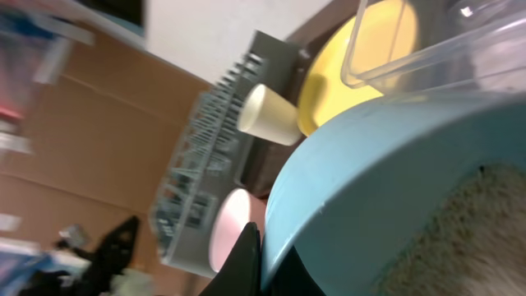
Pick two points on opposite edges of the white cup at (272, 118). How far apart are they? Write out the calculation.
Physical span ≈ 6.5 cm
Edge pixels: (265, 139), (280, 96)
Apparent span = √((280 − 265)² + (139 − 96)²) = 46 px
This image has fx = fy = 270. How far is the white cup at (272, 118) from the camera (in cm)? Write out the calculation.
Distance = focal length × physical span / apparent span = 270 × 6.5 / 46 = 38.2 cm
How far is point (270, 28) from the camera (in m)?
0.66
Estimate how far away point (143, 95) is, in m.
1.05
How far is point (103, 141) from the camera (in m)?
0.99
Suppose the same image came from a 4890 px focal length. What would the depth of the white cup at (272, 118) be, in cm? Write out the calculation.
Distance = focal length × physical span / apparent span = 4890 × 6.5 / 46 = 691.0 cm
